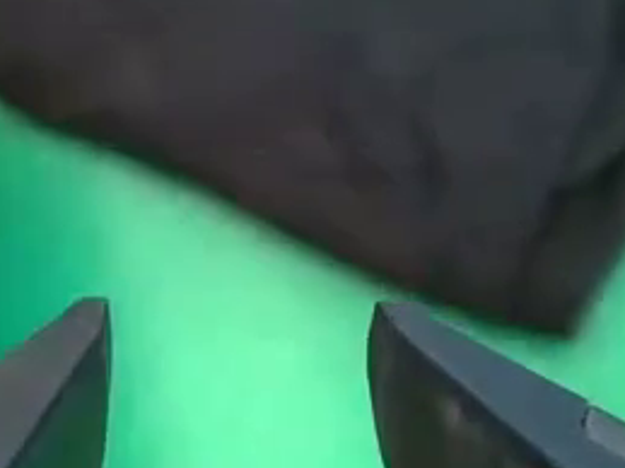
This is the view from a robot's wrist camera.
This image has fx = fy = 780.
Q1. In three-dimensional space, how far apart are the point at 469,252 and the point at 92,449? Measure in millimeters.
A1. Around 197 millimeters

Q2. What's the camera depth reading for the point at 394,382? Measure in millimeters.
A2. Around 97 millimeters

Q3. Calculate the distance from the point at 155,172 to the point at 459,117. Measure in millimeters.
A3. Around 119 millimeters

